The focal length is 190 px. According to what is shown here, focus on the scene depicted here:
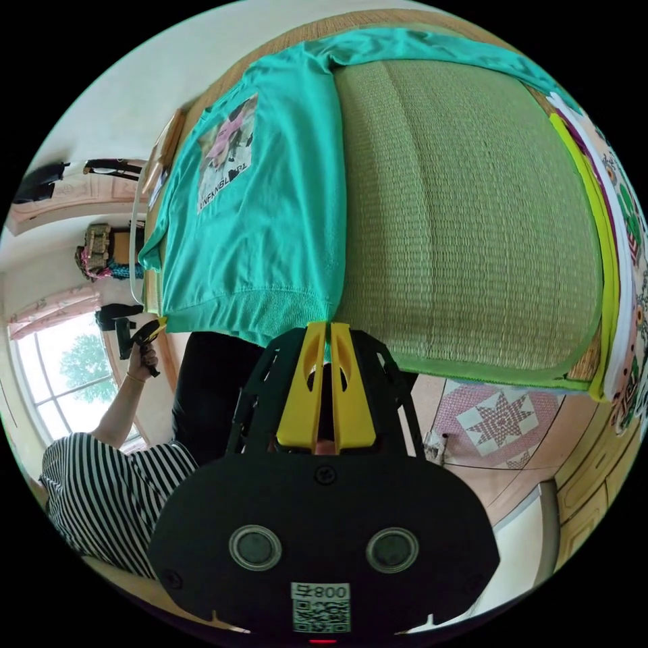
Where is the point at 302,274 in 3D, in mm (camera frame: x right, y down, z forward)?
(-26, -62, 203)

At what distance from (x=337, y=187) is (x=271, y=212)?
10.9 cm

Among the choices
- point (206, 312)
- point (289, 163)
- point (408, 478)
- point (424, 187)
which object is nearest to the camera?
point (408, 478)

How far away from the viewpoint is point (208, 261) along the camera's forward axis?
1.068ft

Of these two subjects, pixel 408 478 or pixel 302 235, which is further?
pixel 302 235

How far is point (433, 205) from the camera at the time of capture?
0.444 feet

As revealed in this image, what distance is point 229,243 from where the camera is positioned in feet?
0.932

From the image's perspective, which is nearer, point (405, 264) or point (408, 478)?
point (408, 478)

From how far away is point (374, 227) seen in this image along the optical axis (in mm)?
169

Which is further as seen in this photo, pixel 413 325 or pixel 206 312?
pixel 206 312

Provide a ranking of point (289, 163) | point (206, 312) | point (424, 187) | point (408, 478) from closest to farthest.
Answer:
point (408, 478), point (424, 187), point (289, 163), point (206, 312)

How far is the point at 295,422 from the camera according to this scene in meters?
0.064

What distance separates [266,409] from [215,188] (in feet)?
1.533

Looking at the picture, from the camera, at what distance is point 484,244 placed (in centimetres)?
12.0

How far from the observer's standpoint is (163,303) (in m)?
0.474

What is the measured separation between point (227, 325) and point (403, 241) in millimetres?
292

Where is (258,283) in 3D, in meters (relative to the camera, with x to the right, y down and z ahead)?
(-0.093, -0.065, 0.249)

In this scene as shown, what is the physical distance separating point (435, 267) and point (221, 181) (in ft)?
1.407

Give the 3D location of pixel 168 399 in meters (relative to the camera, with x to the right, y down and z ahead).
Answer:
(-3.128, 1.383, 2.846)

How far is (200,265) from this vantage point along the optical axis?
34.7 centimetres

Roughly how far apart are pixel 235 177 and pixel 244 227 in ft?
0.422

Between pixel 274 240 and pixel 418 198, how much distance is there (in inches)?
6.98

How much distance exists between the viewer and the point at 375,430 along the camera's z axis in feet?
0.203
